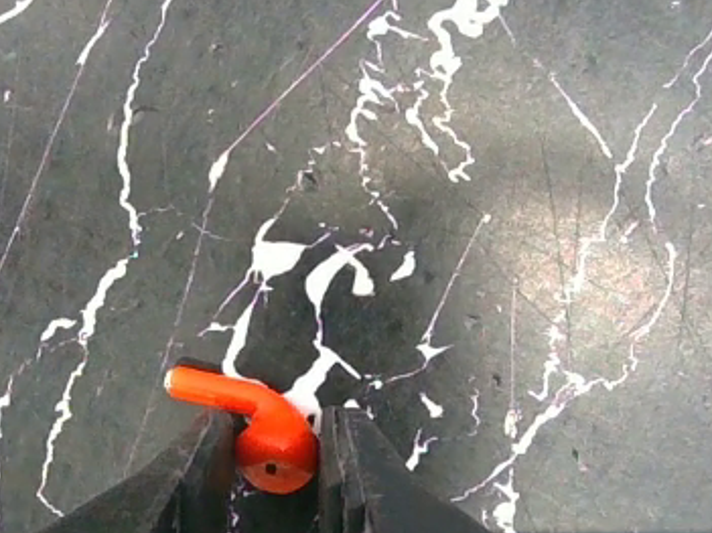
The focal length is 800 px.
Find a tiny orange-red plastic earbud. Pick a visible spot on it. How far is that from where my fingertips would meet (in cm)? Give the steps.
Where the fingertips would meet: pixel (274, 421), depth ≈ 14.9 cm
Tiny orange-red plastic earbud: pixel (278, 450), depth ≈ 14.7 cm
Forward = object depth − fingertip depth = 14.7 − 14.9 = -0.2 cm
Right of the fingertips ≈ 0.1 cm
Down from the fingertips ≈ 0.5 cm
Straight-line distance = √(forward² + right² + down²) = √((-0.2)² + 0.1² + 0.5²) = 0.5 cm
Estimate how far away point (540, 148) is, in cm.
14.3
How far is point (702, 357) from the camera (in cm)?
14.4
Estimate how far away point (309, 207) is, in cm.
14.9
